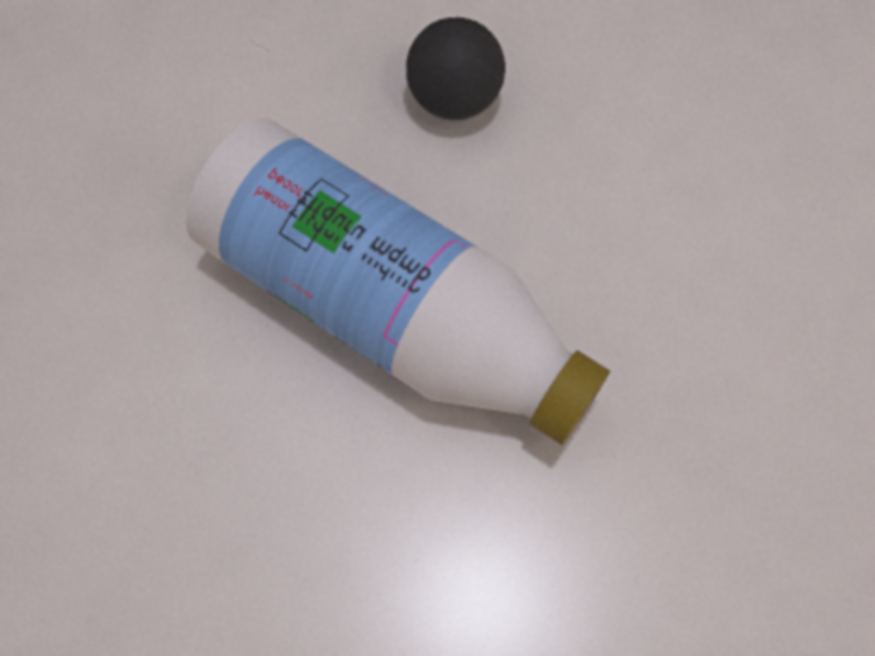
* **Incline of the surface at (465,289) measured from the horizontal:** 6°
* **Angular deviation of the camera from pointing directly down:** 22°
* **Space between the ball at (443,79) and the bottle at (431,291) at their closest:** 5 centimetres
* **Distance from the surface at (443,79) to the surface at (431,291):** 10 centimetres
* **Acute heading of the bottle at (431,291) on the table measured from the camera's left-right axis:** 35°
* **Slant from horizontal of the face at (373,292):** 32°
